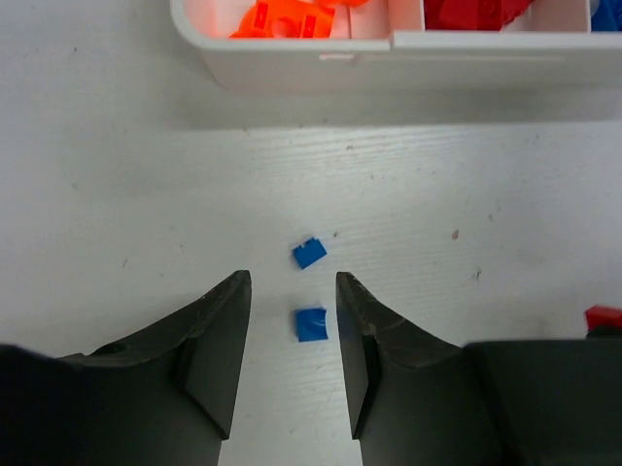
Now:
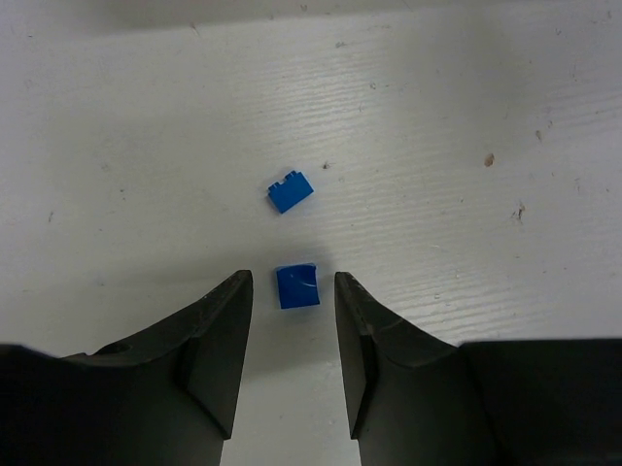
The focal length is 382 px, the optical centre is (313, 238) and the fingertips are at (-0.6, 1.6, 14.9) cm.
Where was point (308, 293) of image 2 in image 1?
[319, 330]
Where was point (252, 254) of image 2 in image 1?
[277, 299]
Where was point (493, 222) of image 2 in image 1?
[457, 281]
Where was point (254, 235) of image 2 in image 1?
[280, 284]
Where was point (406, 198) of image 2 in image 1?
[394, 261]
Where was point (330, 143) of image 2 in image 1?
[340, 217]
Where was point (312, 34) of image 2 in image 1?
[330, 139]
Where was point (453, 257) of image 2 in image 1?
[427, 307]
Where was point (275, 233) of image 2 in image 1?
[296, 283]
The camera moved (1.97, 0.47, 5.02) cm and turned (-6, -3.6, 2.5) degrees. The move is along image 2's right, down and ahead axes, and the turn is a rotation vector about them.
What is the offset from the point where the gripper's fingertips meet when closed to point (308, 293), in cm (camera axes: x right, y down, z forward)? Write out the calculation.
Match in image 1: (319, 330)
Lens distortion: small
Corrected for the turn = (319, 330) rotated by (6, 3.6, -2.5) degrees = (346, 288)
Disparity in x = 346 - 308 = 38 px
Pixels from centre = 346 - 313 = 33 px
Depth = (focal length * move right - pixels from centre * move ahead) / disparity = (382 * 1.97 - 33 * 5.02) / 38 = (752.54 - 165.66) / 38 = 586.88 / 38 = 15.4 cm
Right of the camera = (x - centre x) * depth / focal length = (308 - 313) * 15.4 / 382 = -0.2 cm
Down from the camera = (y - centre y) * depth / focal length = (293 - 238) * 15.4 / 382 = 2.2 cm
Offset = (right, down, depth) - fingertips = (-0.2, 2.2, 15.4) - (-0.6, 1.6, 14.9) = (0.4, 0.6, 0.5) cm
Between the fingers? yes
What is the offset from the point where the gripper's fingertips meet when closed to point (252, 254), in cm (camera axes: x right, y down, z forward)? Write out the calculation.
Match in image 1: (277, 299)
Lens distortion: small
Corrected for the turn = (277, 299) rotated by (6, 3.6, -2.5) degrees = (303, 259)
Disparity in x = 303 - 252 = 51 px
Pixels from centre = 303 - 313 = -10 px
Depth = (focal length * move right - pixels from centre * move ahead) / disparity = (382 * 1.97 - (-10) * 5.02) / 51 = (752.54 - (-50.2)) / 51 = 802.74 / 51 = 15.7 cm
Right of the camera = (x - centre x) * depth / focal length = (252 - 313) * 15.7 / 382 = -2.5 cm
Down from the camera = (y - centre y) * depth / focal length = (254 - 238) * 15.7 / 382 = 0.7 cm
Offset = (right, down, depth) - fingertips = (-2.5, 0.7, 15.7) - (-0.6, 1.6, 14.9) = (-1.9, -0.9, 0.8) cm
Between the fingers? maybe
